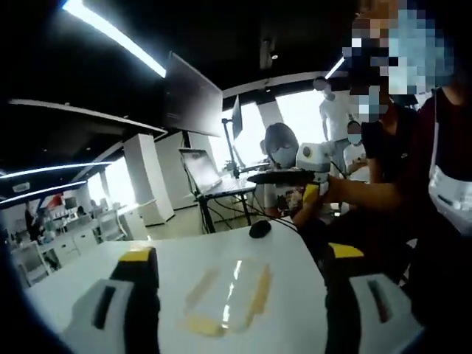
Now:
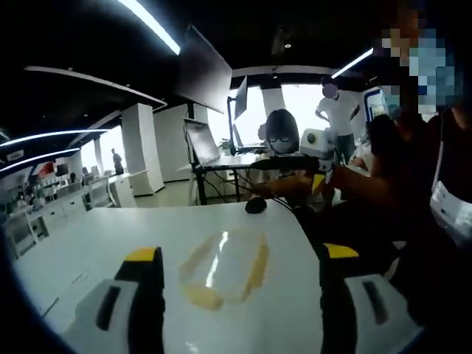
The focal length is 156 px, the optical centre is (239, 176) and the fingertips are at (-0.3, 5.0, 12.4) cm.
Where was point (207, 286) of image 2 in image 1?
[209, 315]
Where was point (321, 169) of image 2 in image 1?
[315, 180]
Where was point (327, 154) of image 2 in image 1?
[323, 167]
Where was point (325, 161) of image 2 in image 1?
[321, 174]
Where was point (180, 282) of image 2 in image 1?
[184, 312]
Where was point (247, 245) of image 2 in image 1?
[250, 271]
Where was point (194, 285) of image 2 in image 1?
[197, 315]
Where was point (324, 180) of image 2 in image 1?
[318, 191]
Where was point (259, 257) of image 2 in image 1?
[262, 283]
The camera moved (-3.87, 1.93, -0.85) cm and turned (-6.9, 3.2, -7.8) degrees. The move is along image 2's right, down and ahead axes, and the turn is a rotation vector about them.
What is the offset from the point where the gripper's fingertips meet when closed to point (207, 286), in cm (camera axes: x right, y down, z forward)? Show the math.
Match in image 1: (209, 315)
Lens distortion: too large to triangulate
Depth by eye ≈ 22.8 cm
Right of the camera ≈ -5.8 cm
Down from the camera ≈ 20.0 cm
From the fingertips = (right, down, depth) - fingertips = (-5.8, 20.0, 22.8) - (-0.3, 5.0, 12.4) = (-5.5, 15.0, 10.4) cm
Is that point where the fingertips would close? no
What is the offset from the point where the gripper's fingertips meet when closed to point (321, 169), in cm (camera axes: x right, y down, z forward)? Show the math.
Match in image 1: (315, 180)
Lens distortion: too large to triangulate
Depth by eye ≈ 27.2 cm
Right of the camera ≈ 15.9 cm
Down from the camera ≈ -1.5 cm
From the fingertips = (right, down, depth) - fingertips = (15.9, -1.5, 27.2) - (-0.3, 5.0, 12.4) = (16.2, -6.5, 14.8) cm
Is that point where the fingertips would close? no
